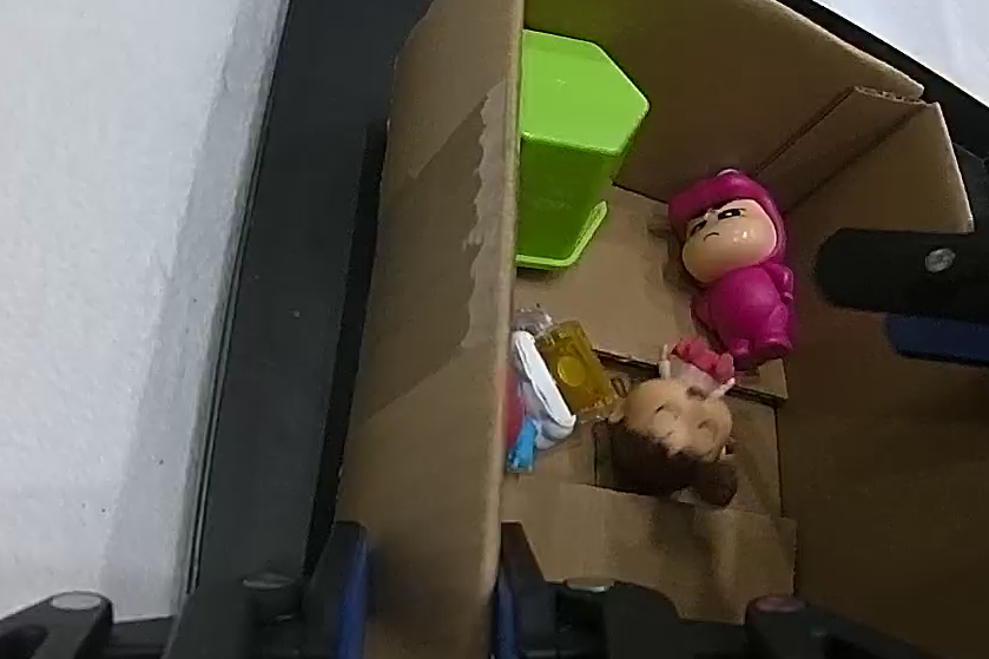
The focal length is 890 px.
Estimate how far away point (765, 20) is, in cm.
22.3
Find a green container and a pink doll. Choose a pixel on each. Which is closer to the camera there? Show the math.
Green container: at (580, 110), depth: about 21.7 cm
Pink doll: at (731, 226), depth: about 25.6 cm
Compare the depths: 21.7 < 25.6
Closer to the camera: green container
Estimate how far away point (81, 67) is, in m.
0.250
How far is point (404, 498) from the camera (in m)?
0.160
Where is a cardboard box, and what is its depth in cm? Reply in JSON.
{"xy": [882, 482], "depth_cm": 22.5}
